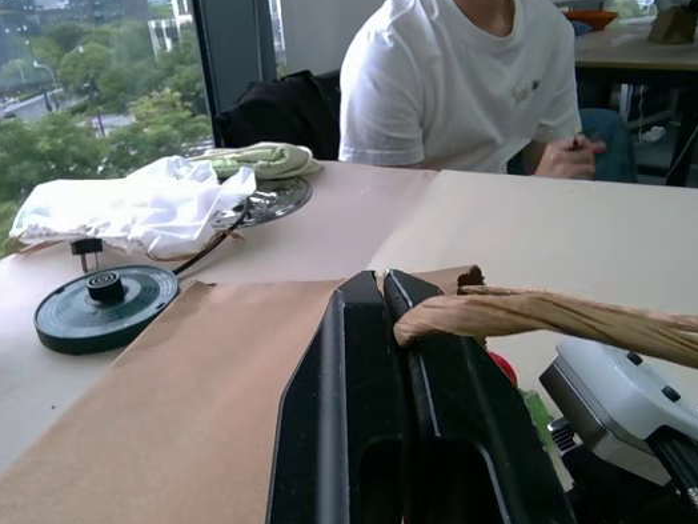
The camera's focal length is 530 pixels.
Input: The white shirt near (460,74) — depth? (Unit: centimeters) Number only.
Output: 82.9
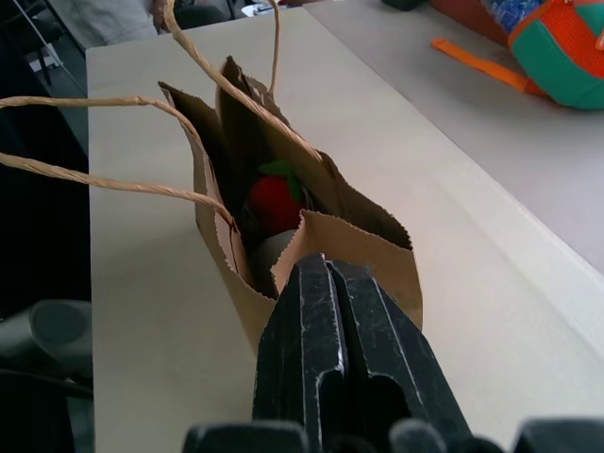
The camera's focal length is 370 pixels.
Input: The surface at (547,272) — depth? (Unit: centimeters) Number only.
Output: 27.7
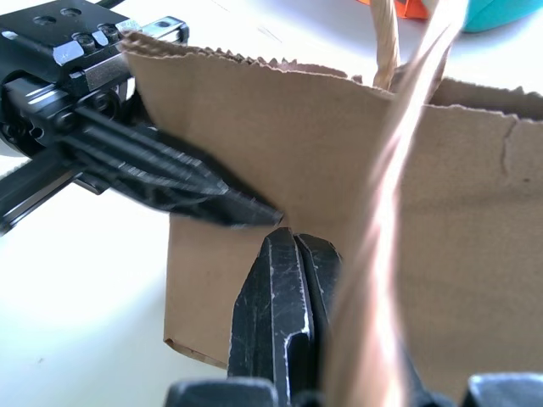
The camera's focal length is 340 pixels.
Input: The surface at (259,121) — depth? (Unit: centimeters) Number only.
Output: 9.2
